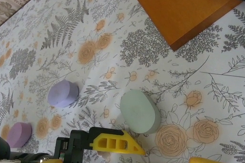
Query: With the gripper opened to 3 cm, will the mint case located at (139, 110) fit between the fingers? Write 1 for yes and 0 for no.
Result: 0
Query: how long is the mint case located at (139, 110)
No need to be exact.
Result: 6 cm.
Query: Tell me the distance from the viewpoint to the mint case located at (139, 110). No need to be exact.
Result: 22 cm.
